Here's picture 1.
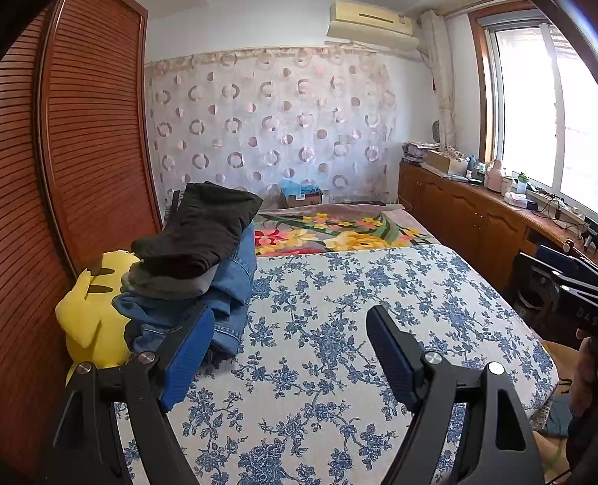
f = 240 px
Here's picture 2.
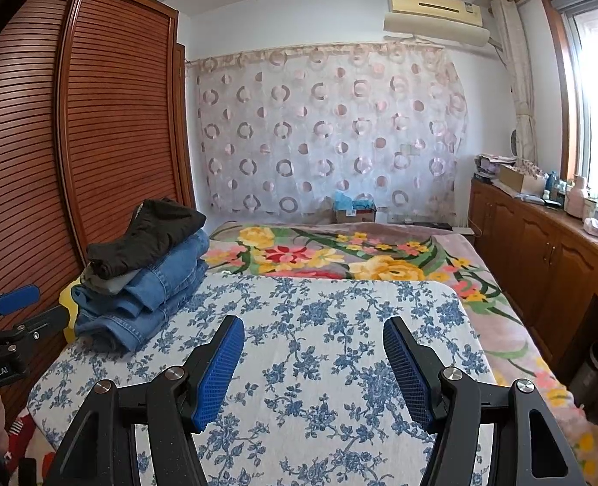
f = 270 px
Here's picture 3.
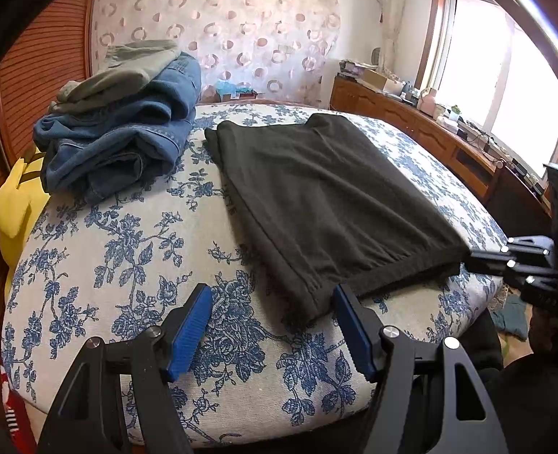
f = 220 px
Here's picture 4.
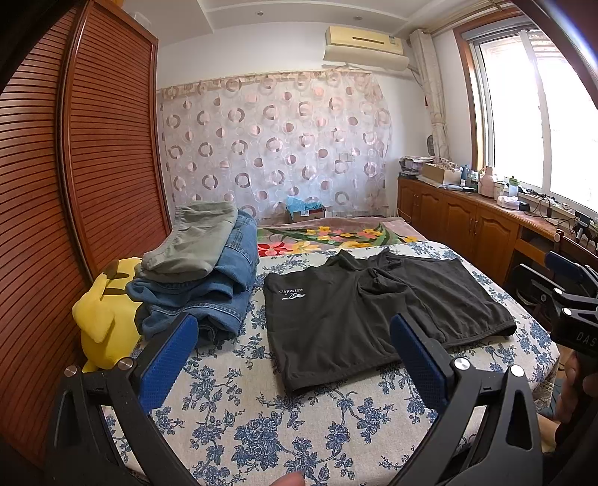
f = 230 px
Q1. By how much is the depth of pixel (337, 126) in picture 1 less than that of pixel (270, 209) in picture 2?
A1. 30.4 cm

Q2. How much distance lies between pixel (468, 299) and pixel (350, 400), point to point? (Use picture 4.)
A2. about 28.7 cm

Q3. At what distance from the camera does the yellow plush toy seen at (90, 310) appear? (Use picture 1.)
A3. about 42.0 cm

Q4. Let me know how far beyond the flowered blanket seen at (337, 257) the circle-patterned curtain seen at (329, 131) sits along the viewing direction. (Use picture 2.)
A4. about 77.6 cm

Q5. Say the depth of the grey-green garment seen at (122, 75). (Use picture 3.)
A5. about 13.1 cm

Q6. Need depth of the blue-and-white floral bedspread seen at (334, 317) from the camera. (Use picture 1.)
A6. about 36.0 cm

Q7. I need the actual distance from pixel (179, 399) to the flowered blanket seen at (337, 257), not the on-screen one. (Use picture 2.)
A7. about 115.5 cm

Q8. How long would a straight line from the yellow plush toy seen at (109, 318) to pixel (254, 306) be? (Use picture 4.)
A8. about 43.1 cm

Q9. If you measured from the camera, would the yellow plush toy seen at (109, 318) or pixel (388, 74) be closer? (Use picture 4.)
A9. the yellow plush toy seen at (109, 318)

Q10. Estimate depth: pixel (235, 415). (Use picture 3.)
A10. about 8.1 cm

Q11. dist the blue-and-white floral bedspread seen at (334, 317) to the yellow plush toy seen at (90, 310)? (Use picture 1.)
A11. about 58.8 cm

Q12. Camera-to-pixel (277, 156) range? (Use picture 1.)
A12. about 204.6 cm

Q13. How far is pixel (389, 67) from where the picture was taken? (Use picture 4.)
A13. about 166.2 cm

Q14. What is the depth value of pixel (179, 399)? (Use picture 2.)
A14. about 6.6 cm

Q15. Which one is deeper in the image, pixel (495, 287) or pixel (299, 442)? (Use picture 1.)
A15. pixel (495, 287)

